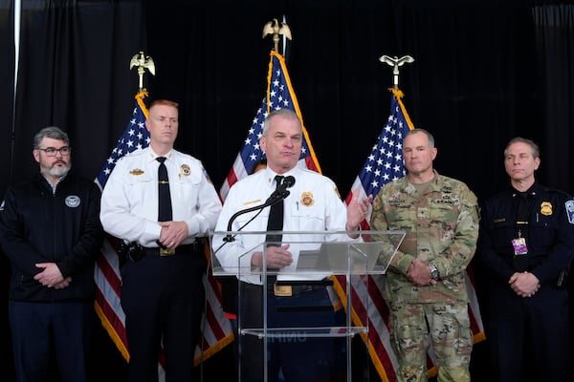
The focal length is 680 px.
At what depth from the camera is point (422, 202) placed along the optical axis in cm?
361

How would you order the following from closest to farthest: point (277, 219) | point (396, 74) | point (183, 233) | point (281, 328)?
point (281, 328)
point (277, 219)
point (183, 233)
point (396, 74)

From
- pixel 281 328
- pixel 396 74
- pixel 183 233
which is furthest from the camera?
pixel 396 74

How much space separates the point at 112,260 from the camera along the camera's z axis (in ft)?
13.4

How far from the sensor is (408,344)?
3500 millimetres

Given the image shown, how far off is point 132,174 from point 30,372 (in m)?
1.23

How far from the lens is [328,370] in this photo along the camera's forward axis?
2.20 meters

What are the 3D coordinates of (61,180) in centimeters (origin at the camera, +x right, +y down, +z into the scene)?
(-130, -6, 389)

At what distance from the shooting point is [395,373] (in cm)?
400

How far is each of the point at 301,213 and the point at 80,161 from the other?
1986 millimetres

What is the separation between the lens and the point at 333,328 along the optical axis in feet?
7.36

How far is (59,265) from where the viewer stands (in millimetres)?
3652

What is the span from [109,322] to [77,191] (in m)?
0.82

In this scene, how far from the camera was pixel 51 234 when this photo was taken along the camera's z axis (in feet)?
12.4

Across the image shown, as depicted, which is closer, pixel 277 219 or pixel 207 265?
pixel 277 219

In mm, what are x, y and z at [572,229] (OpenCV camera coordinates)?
(1591, 216, 3768)

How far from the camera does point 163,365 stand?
4.12 meters

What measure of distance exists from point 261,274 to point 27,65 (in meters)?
2.90

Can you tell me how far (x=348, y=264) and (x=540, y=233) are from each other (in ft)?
6.37

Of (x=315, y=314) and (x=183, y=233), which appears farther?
(x=183, y=233)

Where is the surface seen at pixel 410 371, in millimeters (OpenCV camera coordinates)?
(639, 934, 3484)

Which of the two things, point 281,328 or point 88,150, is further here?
point 88,150

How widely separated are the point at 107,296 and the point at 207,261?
0.70 meters
